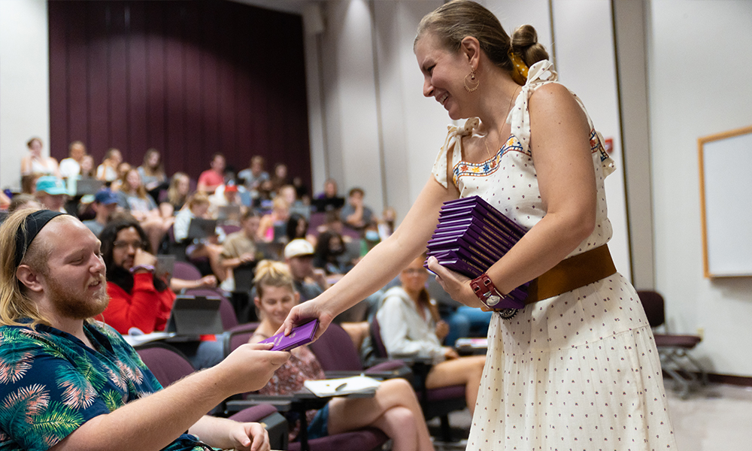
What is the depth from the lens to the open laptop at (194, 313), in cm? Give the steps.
Edge pixels: (165, 329), (223, 329)
Actual size parallel to the image plane ≈ 32.0 cm
Apparent size = 223 − 165 = 58 px
Focal length ≈ 590 px
Depth = focal length × actual size / apparent size = 590 × 32.0 / 58 = 325.5 cm
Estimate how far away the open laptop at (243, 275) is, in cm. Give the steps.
Edge pixels: (249, 261), (244, 293)
Actual size parallel to the image plane ≈ 28.8 cm
Apparent size = √((249 − 244)² + (293 − 261)²) = 32 px
Depth = focal length × actual size / apparent size = 590 × 28.8 / 32 = 531.0 cm
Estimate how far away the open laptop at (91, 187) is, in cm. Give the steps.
Edge pixels: (76, 185), (103, 185)
Actual size parallel to the image plane ≈ 29.5 cm
Apparent size = 103 − 76 = 27 px
Depth = focal length × actual size / apparent size = 590 × 29.5 / 27 = 644.6 cm
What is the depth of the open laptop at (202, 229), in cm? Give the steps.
Edge pixels: (188, 228), (215, 228)
Actual size parallel to the image plane ≈ 28.0 cm
Apparent size = 215 − 188 = 27 px
Depth = focal length × actual size / apparent size = 590 × 28.0 / 27 = 611.9 cm
